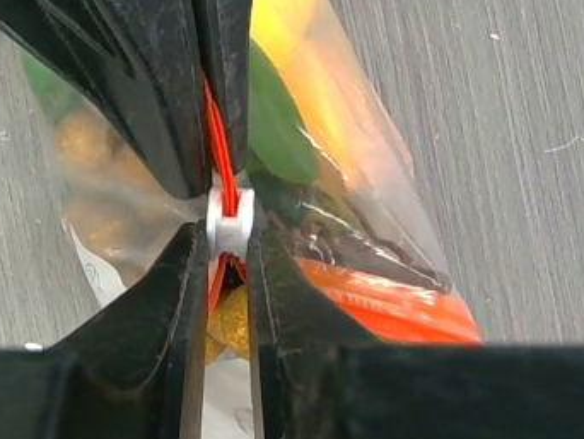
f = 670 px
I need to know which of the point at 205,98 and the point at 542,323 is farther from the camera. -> point at 542,323
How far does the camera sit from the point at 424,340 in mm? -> 147
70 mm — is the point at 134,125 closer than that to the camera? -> No
